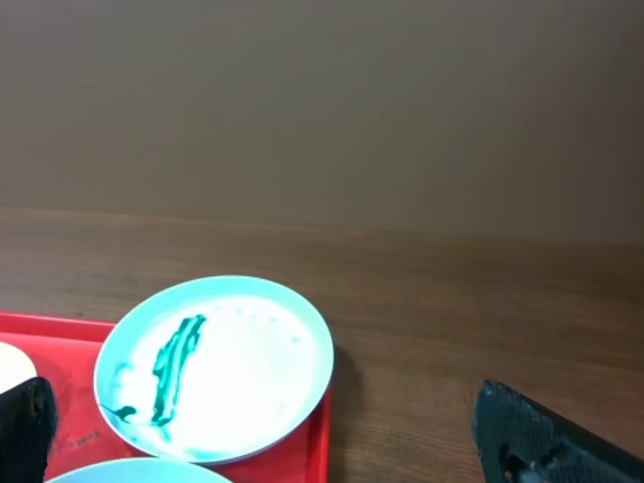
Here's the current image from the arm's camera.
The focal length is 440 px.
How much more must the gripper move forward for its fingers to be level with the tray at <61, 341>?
25.6 centimetres
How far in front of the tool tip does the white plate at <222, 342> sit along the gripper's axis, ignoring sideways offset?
23.1 centimetres
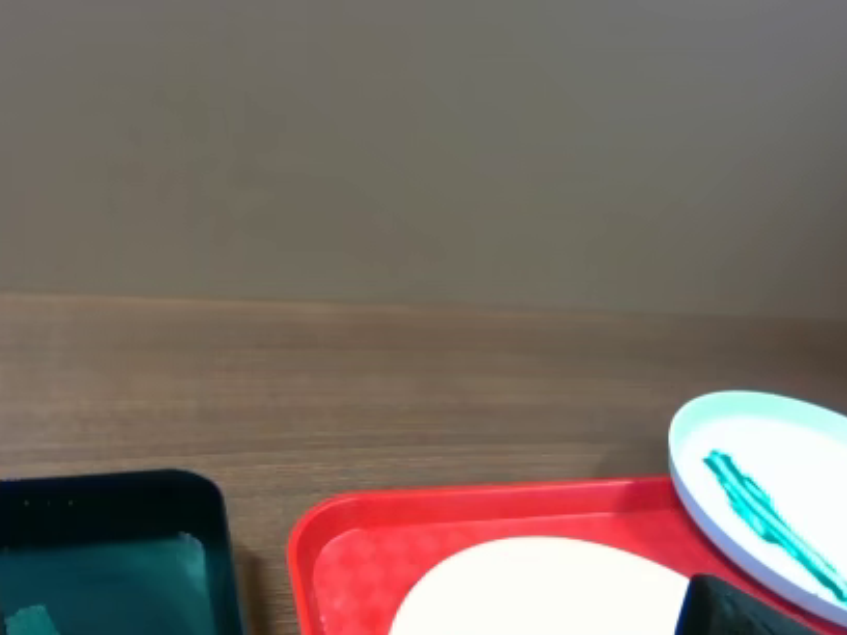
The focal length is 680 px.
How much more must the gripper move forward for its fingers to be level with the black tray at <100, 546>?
18.7 centimetres
